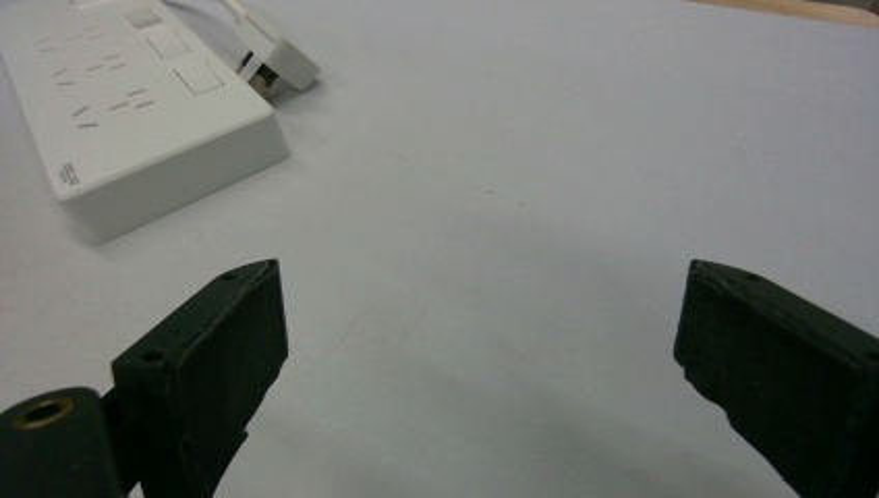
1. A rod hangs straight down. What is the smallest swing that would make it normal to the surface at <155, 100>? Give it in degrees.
Approx. 1°.
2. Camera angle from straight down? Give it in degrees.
Approx. 41°.
